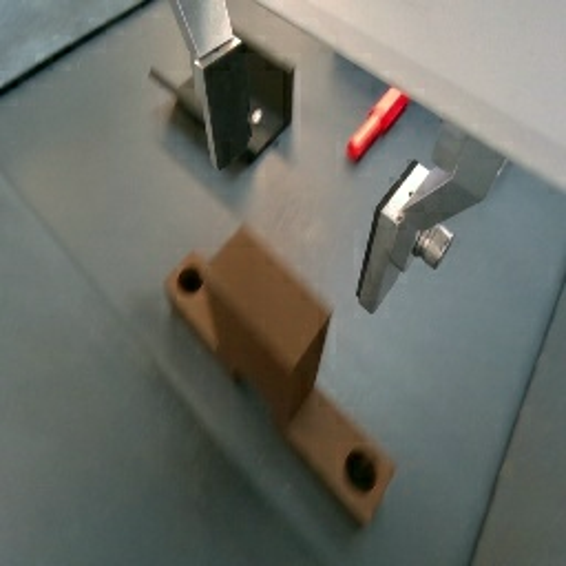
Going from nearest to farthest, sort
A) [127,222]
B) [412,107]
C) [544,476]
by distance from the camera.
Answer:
[544,476] → [127,222] → [412,107]

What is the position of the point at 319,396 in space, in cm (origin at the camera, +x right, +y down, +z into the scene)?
(2.7, 5.4, 21.9)

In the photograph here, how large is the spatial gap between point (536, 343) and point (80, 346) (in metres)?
0.337

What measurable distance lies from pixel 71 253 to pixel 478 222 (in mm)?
368

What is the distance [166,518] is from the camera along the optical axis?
0.175 meters

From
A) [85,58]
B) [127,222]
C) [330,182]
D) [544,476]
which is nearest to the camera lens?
[544,476]

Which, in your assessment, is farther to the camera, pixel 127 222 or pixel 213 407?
pixel 127 222

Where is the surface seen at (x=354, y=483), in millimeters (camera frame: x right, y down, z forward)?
(49, 94, 214)

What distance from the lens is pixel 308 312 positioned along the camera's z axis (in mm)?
164

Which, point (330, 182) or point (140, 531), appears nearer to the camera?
point (140, 531)

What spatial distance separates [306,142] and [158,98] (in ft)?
0.565

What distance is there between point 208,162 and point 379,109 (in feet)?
0.584

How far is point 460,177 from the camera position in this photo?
8.8 centimetres

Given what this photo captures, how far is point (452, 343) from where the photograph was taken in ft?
0.880

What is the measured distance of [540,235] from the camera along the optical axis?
312 millimetres

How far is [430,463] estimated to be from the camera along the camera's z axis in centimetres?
23.2

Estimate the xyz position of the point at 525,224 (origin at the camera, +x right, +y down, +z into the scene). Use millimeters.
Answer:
(231, -41, 318)

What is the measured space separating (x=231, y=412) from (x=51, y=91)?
0.354 meters

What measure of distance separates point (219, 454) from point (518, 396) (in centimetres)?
21.8

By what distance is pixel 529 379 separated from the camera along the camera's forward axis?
25.8 cm

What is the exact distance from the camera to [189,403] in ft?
0.813

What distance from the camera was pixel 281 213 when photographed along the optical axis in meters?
0.320

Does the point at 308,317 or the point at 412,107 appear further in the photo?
the point at 412,107
